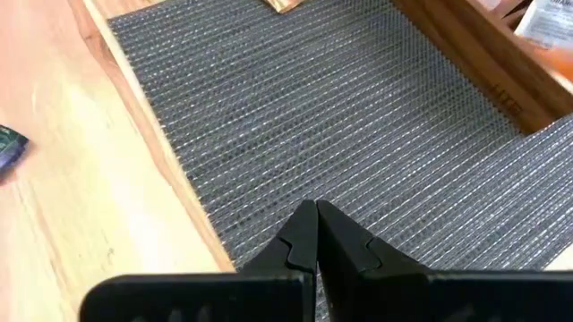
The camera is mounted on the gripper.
Operator: Depth estimate for the spot at (496, 88), please. Measure in cm. Digits only.
Robot: 23.9
Operator: Estimate the camera's range to the spot at (124, 202). Measure in cm. Digits only.
Robot: 19.5
Operator: What is the direct line distance between the spot at (463, 178) and the spot at (124, 202)? Measure in cm. Digits only.
Robot: 24.2
